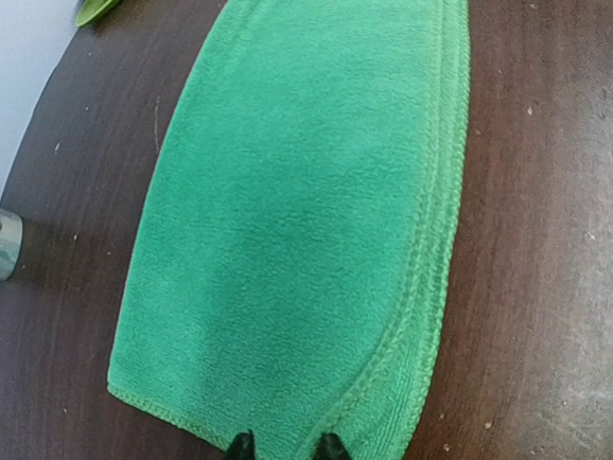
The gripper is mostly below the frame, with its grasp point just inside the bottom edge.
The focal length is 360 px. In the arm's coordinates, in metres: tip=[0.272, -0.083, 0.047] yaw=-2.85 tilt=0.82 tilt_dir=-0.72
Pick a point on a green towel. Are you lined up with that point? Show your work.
Green towel: pixel (281, 312)
Going straight down, the gripper lands at: (328, 430)
Error right in the image ≈ -0.020 m
Error up in the image ≈ 0.045 m
Image right, in the arm's axes = (cos(yaw), sin(yaw)) = (cos(-2.85), sin(-2.85)) = (-0.958, -0.287)
Image up, in the arm's axes = (-sin(yaw), cos(yaw)) = (0.287, -0.958)
Move = error right · image right + error up · image up = -0.020 · (-0.958, -0.287) + 0.045 · (0.287, -0.958) = (0.032, -0.037) m
Goal = tip + move = (0.272, -0.083) + (0.032, -0.037) = (0.304, -0.120) m
Distance to move = √(0.032² + (-0.037)²) = 0.049 m
Lined up (within 0.02 m)? 0.049 ≥ 0.02, so no
